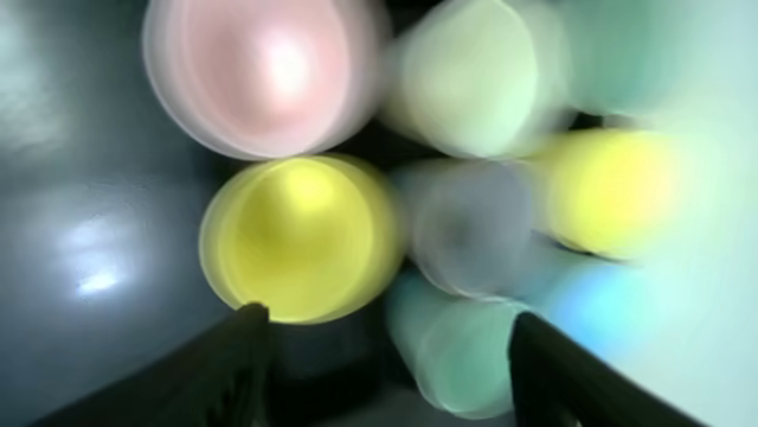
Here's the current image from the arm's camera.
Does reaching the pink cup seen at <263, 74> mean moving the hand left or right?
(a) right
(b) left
b
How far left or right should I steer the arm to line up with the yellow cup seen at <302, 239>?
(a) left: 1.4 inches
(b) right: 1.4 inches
a
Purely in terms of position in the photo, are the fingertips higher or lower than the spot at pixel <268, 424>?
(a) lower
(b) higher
b
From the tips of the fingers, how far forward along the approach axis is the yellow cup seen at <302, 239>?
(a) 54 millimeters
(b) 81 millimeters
b
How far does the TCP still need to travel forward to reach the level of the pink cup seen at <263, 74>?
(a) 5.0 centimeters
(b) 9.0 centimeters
b
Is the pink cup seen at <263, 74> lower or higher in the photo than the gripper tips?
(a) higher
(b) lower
a
